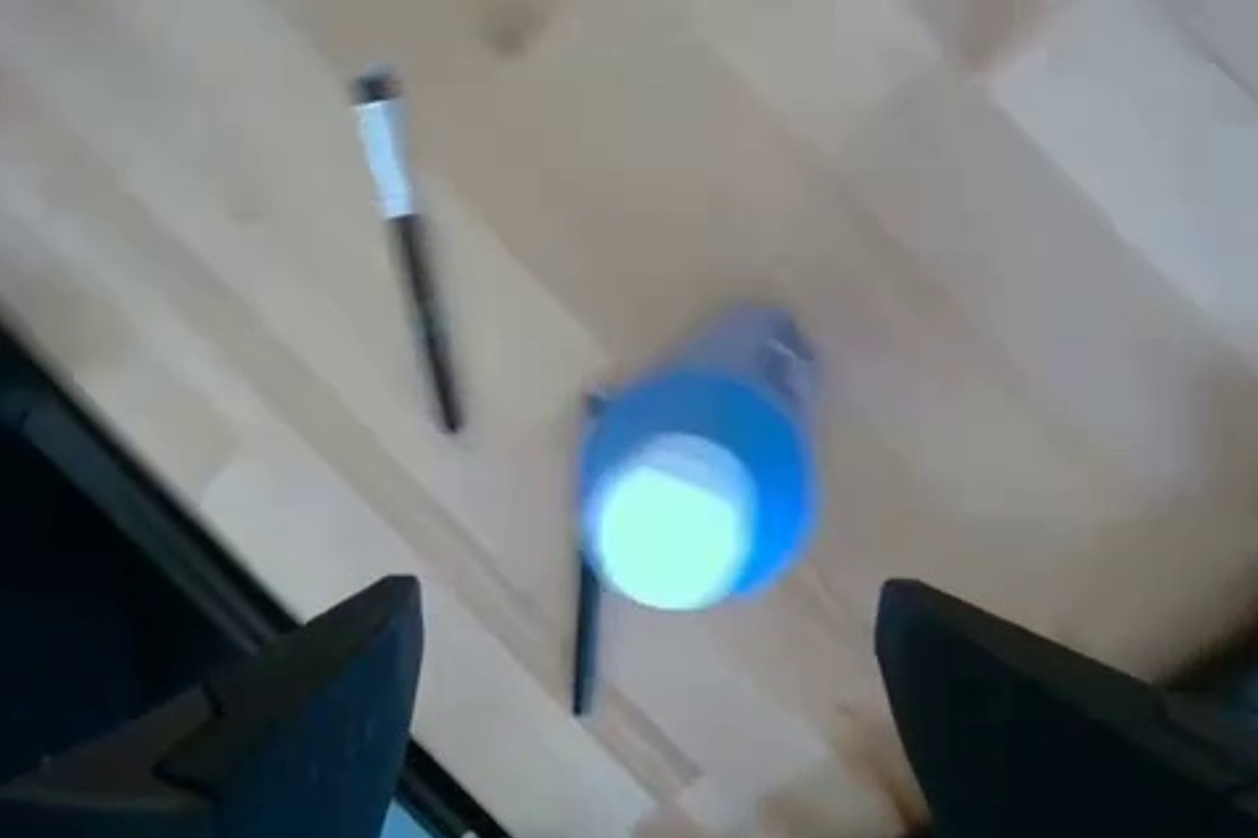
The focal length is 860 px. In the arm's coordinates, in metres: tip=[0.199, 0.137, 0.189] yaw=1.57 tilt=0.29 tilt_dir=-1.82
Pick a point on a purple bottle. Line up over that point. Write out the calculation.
Purple bottle: at (693, 498)
Going straight down, the gripper lands at: (706, 513)
Error right in the picture ≈ -0.003 m
Error up in the picture ≈ 0.003 m
Picture right, in the arm's axes = (cos(yaw), sin(yaw)) = (cos(1.57), sin(1.57)) = (0.001, 1.000)
Picture up, in the arm's axes = (-sin(yaw), cos(yaw)) = (-1.000, 0.001)
Move = error right × picture right + error up × picture up = -0.003 × (0.001, 1.000) + 0.003 × (-1.000, 0.001) = (-0.003, -0.003) m
Target = tip + move = (0.199, 0.137) + (-0.003, -0.003) = (0.196, 0.134) m
Length of the move = √((-0.003)² + (-0.003)²) = 0.004 m
Lined up to begin with (within 0.02 m)? 0.004 < 0.02, so yes
